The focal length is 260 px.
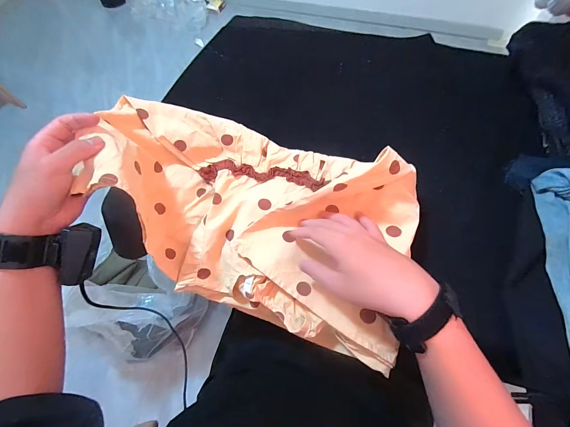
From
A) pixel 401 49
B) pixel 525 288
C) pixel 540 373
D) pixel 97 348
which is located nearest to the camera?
pixel 540 373

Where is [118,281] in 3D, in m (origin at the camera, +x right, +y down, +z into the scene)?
(-0.537, 0.221, 0.839)

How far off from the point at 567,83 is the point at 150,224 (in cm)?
67.6

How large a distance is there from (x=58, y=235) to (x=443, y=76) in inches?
30.62

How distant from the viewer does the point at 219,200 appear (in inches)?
15.44

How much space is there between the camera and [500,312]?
358 mm

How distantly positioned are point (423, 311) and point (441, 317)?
0.017 meters

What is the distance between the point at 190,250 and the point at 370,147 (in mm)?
592

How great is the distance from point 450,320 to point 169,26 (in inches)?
100.06

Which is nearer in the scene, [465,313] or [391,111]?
[465,313]

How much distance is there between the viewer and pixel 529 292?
336 mm

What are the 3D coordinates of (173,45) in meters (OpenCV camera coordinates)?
(-0.804, -1.213, 1.875)

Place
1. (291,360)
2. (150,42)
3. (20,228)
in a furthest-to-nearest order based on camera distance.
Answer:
(150,42)
(291,360)
(20,228)

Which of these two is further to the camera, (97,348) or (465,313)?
(97,348)

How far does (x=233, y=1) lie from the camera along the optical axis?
2047mm

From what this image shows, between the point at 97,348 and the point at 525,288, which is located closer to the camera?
the point at 525,288

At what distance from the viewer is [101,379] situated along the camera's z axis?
84.5cm

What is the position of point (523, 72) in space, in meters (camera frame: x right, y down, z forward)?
(0.439, -0.261, 0.480)

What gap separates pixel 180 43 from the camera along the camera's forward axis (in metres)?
1.855

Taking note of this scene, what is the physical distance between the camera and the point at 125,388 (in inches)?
35.50

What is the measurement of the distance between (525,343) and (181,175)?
0.534 m

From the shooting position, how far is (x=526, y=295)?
33.9 cm

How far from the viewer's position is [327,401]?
41.1 centimetres
